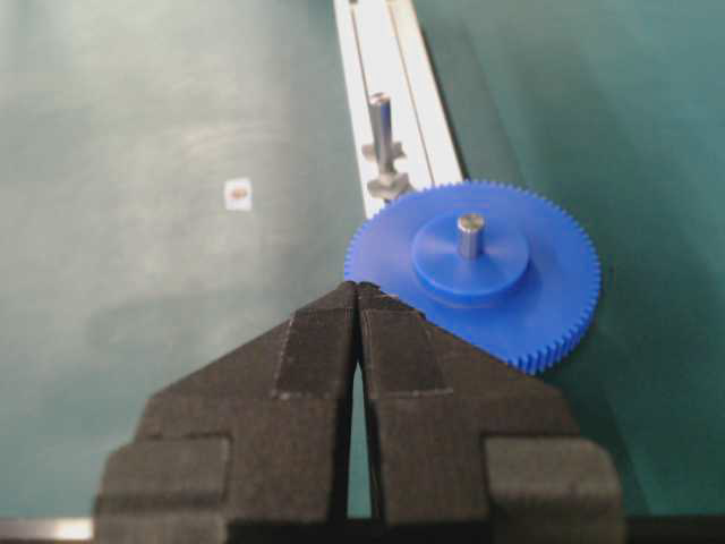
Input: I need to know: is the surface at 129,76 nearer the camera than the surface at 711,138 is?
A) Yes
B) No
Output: B)
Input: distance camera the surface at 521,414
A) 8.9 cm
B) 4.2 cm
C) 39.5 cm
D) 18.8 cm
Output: A)
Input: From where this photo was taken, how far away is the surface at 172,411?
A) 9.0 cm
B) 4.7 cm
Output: A)
